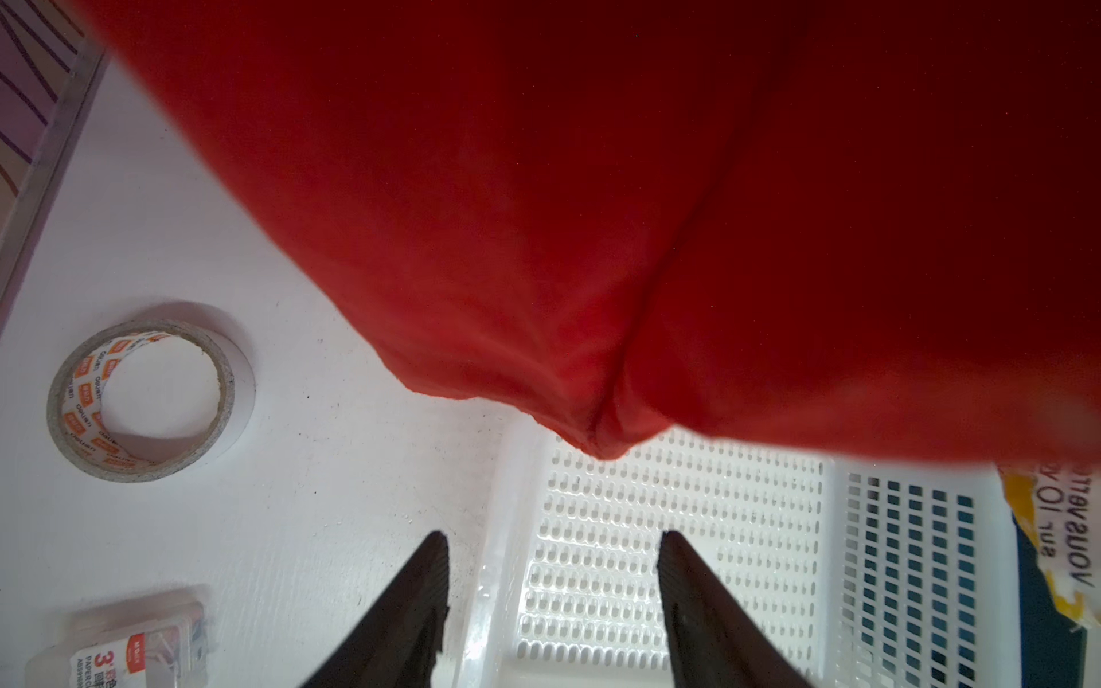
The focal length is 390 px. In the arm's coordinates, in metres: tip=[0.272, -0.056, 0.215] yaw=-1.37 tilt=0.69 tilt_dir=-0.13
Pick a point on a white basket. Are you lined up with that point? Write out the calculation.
White basket: pixel (866, 557)
Where the gripper would land, going straight down: (482, 460)
Offset right in the image: about 0.315 m
Offset up in the image: about -0.080 m
Image right, in the arm's axes = (cos(yaw), sin(yaw)) = (cos(-1.37), sin(-1.37)) = (0.199, -0.980)
Image up, in the arm's axes = (-sin(yaw), cos(yaw)) = (0.980, 0.199)
Move = offset right * image right + offset up * image up = 0.315 * (0.199, -0.980) + (-0.080) * (0.980, 0.199) = (-0.016, -0.325) m
Goal = tip + move = (0.272, -0.056) + (-0.016, -0.325) = (0.256, -0.381) m
Distance to move = sqrt((-0.016)^2 + (-0.325)^2) = 0.325 m
Lined up (within 0.02 m)? 0.325 >= 0.02, so no
